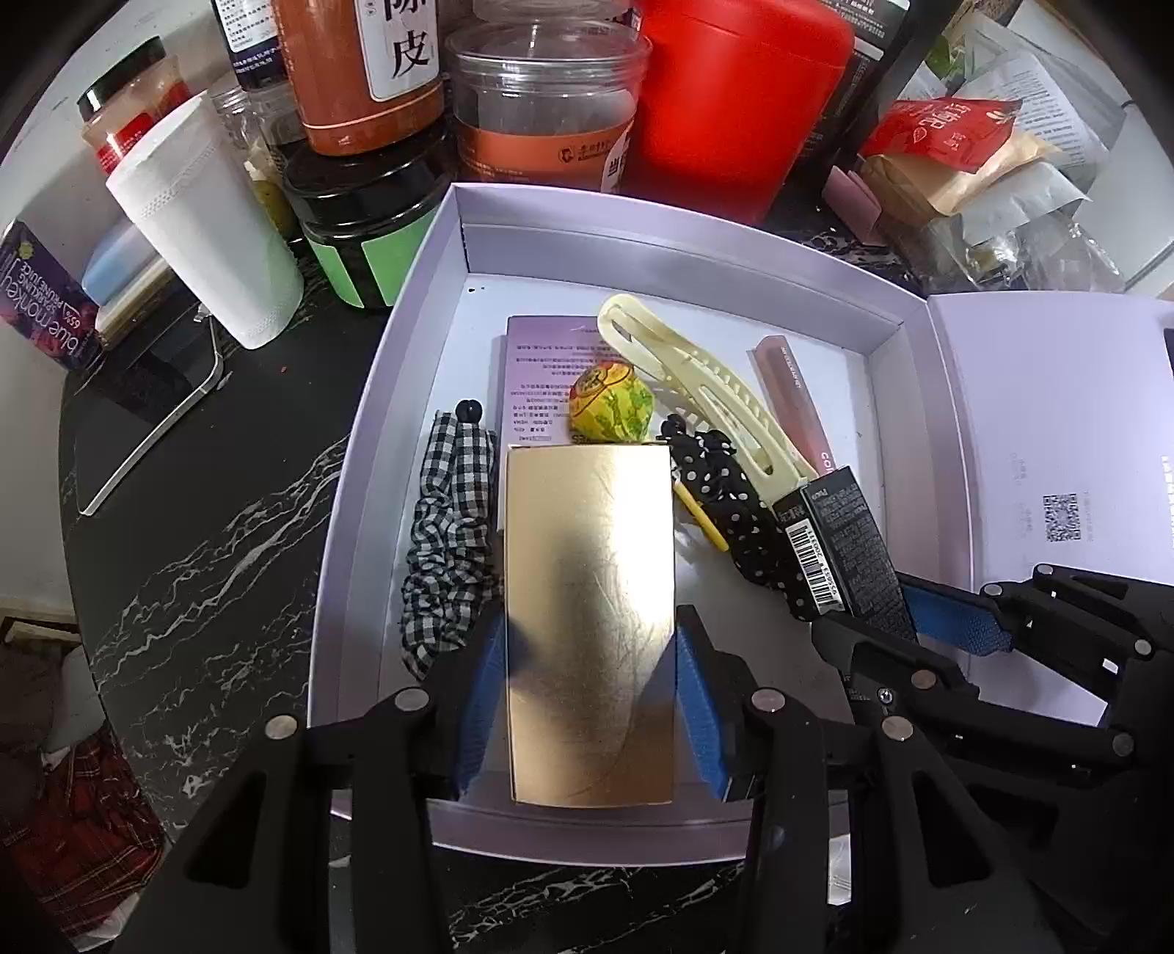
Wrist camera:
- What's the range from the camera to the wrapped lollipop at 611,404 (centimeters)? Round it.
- 14 centimeters.
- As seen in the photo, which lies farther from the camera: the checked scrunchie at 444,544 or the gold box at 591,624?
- The checked scrunchie.
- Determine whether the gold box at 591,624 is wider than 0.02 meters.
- Yes.
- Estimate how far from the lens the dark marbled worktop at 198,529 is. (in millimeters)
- 153 millimeters.
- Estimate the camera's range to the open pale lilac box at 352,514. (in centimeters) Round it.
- 12 centimeters.
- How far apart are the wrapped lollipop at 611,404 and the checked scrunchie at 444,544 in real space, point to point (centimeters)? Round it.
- 7 centimeters.
